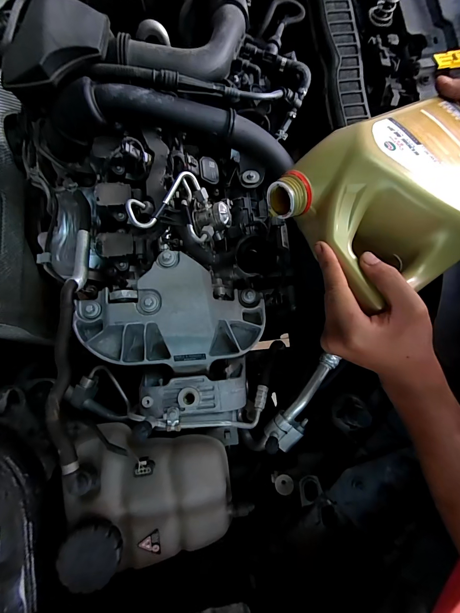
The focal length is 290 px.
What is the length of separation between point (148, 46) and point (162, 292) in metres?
0.366

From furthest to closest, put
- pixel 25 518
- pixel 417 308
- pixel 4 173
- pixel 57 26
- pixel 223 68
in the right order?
pixel 4 173, pixel 223 68, pixel 57 26, pixel 25 518, pixel 417 308

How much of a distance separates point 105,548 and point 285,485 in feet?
0.760

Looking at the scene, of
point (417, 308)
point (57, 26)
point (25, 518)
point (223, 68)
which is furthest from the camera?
point (223, 68)

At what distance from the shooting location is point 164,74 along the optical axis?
0.423 meters

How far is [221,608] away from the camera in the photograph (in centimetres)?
30.2

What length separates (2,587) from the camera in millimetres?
297

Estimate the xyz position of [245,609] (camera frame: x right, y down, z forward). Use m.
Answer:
(0.016, 0.313, 0.299)

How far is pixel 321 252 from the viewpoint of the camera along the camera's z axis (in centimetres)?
27.0

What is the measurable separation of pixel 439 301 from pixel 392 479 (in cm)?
25.8

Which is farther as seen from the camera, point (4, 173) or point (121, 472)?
point (4, 173)

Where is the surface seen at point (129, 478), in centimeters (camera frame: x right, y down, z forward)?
(-12.1, 20.7, 34.9)

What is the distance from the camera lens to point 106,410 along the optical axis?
0.474m

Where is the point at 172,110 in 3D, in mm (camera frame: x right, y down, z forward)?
(-87, -298, 439)

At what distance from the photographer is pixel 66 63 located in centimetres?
39.2

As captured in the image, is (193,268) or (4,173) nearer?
(193,268)

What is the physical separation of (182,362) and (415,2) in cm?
73.3

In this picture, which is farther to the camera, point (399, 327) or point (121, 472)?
point (121, 472)

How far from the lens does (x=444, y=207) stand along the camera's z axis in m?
0.269

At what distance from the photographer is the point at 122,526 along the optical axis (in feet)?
1.119

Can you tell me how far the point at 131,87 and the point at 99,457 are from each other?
50.9 centimetres

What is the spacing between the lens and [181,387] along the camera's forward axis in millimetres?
408

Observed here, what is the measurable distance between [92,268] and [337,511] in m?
0.531
